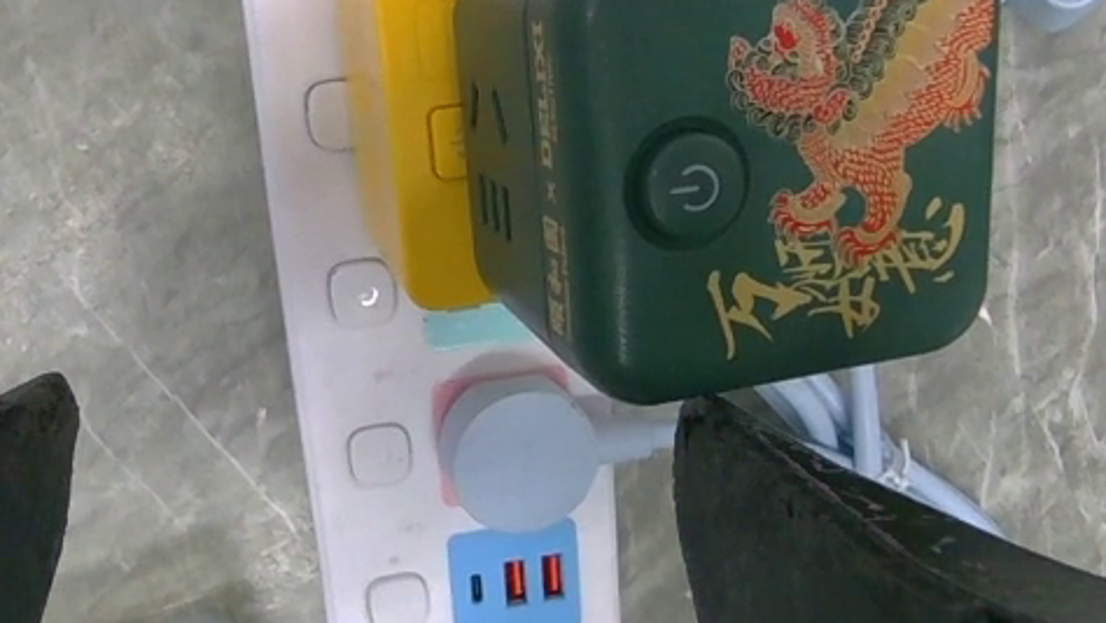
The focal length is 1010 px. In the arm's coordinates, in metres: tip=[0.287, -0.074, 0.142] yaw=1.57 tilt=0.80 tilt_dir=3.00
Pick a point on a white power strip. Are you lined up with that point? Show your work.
White power strip: at (379, 353)
Going straight down, the gripper lands at: (334, 320)
Offset right in the image ~ 0.011 m
Offset up in the image ~ -0.008 m
Image right, in the arm's axes = (cos(yaw), sin(yaw)) = (cos(1.57), sin(1.57)) = (0.001, 1.000)
Image up, in the arm's axes = (-sin(yaw), cos(yaw)) = (-1.000, 0.001)
Move = offset right * image right + offset up * image up = 0.011 * (0.001, 1.000) + (-0.008) * (-1.000, 0.001) = (0.008, 0.011) m
Goal = tip + move = (0.287, -0.074) + (0.008, 0.011) = (0.295, -0.063) m
Distance to move = sqrt(0.008**2 + 0.011**2) = 0.014 m
Lined up (within 0.02 m)? 0.014 < 0.02, so yes
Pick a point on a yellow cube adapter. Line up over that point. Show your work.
Yellow cube adapter: at (400, 57)
Going straight down, the gripper lands at: (334, 320)
Offset right in the image ~ 0.006 m
Offset up in the image ~ 0.053 m
Image right, in the arm's axes = (cos(yaw), sin(yaw)) = (cos(1.57), sin(1.57)) = (0.001, 1.000)
Image up, in the arm's axes = (-sin(yaw), cos(yaw)) = (-1.000, 0.001)
Move = offset right * image right + offset up * image up = 0.006 * (0.001, 1.000) + 0.053 * (-1.000, 0.001) = (-0.053, 0.006) m
Goal = tip + move = (0.287, -0.074) + (-0.053, 0.006) = (0.234, -0.068) m
Distance to move = sqrt((-0.053)**2 + 0.006**2) = 0.053 m
Lined up before moving (within 0.02 m)? 0.053 >= 0.02, so no
